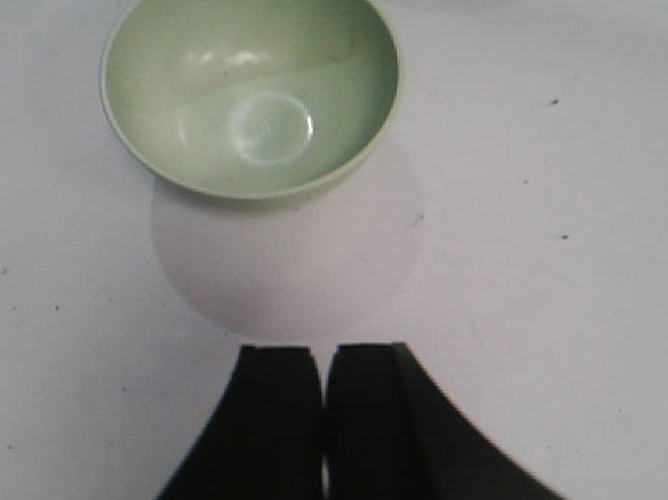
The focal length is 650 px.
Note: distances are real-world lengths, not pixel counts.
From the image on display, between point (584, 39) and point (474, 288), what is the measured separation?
0.173 m

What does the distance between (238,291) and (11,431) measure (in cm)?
11.4

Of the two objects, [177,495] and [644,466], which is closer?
[177,495]

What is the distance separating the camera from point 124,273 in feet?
1.028

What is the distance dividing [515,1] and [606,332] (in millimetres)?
203

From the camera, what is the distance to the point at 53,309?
304 millimetres

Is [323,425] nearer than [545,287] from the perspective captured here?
Yes

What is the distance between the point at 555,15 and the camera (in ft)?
1.276

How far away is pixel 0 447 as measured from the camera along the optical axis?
0.281 meters

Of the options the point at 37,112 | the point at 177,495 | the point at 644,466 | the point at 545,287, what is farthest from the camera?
the point at 37,112

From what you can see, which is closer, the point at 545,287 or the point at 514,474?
the point at 514,474

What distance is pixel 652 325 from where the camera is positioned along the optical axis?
31.8cm

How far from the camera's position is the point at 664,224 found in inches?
13.33

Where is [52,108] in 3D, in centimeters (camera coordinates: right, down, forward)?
(-15.2, -7.7, 34.6)

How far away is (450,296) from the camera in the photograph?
1.043 feet

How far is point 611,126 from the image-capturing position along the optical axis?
0.360m

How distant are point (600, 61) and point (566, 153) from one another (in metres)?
0.068

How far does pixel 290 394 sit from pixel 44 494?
8.95 inches

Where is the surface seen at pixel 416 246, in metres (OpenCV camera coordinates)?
(0.041, -0.002, 0.327)

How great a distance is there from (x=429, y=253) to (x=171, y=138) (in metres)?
0.148

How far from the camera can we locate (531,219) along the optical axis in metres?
0.336

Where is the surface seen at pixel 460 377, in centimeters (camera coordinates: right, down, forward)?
(5.7, 5.8, 30.4)

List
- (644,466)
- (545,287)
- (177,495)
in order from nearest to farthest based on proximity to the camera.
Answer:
(177,495) → (644,466) → (545,287)
